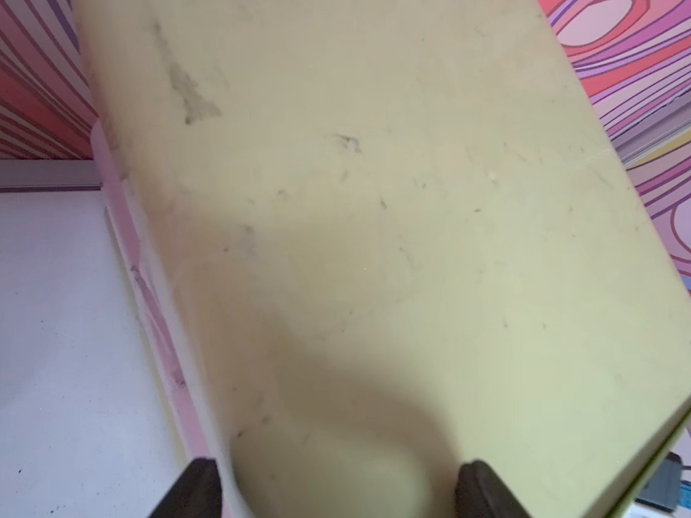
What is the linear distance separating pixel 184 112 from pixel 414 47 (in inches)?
3.16

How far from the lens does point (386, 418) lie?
9.3cm

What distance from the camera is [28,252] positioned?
0.881ft

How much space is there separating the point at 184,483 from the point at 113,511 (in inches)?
8.56

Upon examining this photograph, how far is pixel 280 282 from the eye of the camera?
9.3cm

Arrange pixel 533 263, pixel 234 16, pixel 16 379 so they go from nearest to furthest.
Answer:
1. pixel 234 16
2. pixel 533 263
3. pixel 16 379

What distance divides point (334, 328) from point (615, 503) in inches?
3.91

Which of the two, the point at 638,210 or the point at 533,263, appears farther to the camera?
the point at 638,210

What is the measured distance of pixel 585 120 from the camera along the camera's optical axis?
177mm

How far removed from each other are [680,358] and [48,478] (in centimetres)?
32.0

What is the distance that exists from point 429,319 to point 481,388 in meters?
0.02

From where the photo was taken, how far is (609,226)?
0.525ft

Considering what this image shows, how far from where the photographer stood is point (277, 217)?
9.7cm

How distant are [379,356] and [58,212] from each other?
0.931 feet

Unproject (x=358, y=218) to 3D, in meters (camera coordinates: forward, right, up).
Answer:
(0.107, 0.003, 0.010)

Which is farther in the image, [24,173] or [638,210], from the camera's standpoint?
[24,173]

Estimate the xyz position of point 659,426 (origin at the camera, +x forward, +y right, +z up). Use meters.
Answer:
(0.139, 0.107, -0.053)

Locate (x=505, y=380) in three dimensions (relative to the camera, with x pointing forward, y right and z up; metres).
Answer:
(0.112, 0.044, -0.031)

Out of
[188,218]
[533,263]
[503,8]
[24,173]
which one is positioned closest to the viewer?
[188,218]

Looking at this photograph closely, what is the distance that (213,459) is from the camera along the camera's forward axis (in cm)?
8.9

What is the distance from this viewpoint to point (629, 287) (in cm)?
15.4

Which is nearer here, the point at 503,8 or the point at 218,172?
the point at 218,172

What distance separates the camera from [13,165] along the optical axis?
290 millimetres
